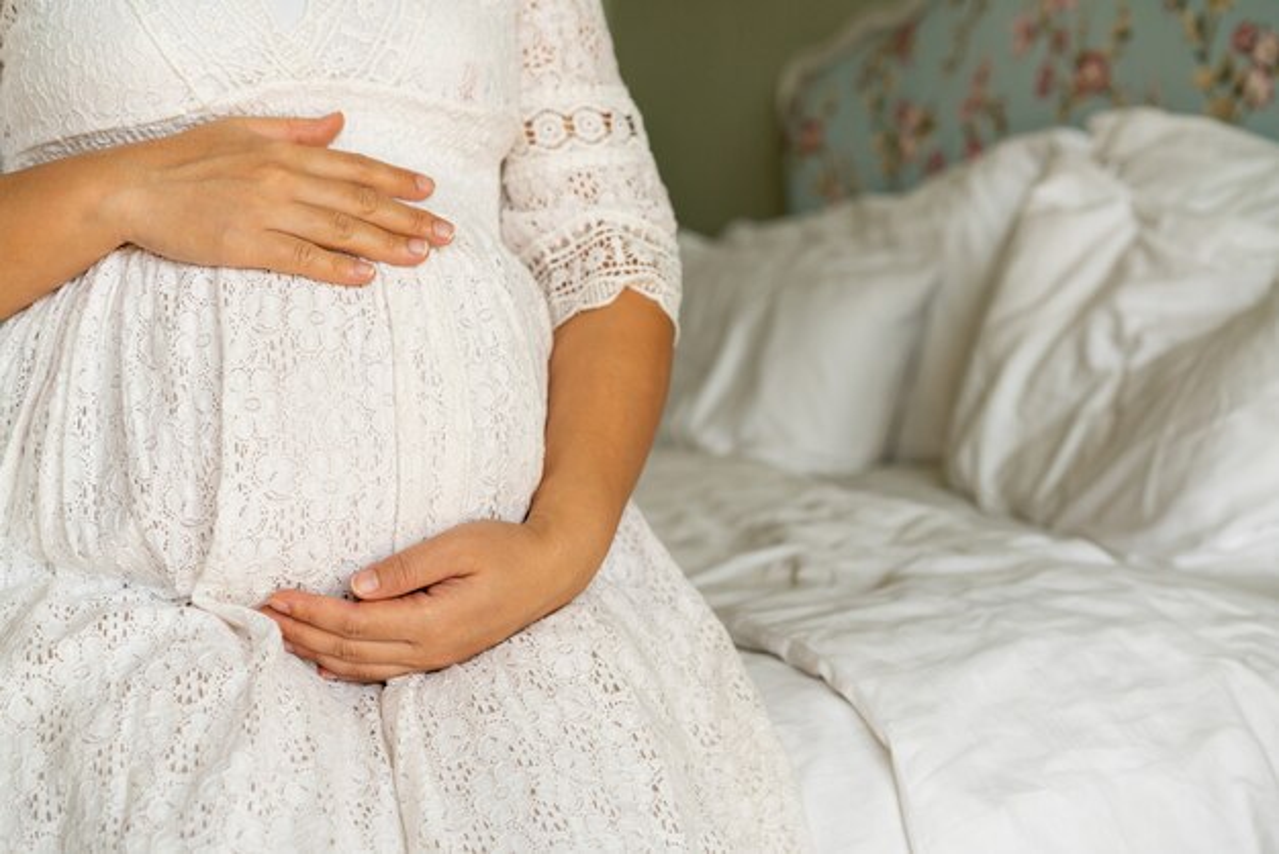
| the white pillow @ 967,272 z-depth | 3.05 m |
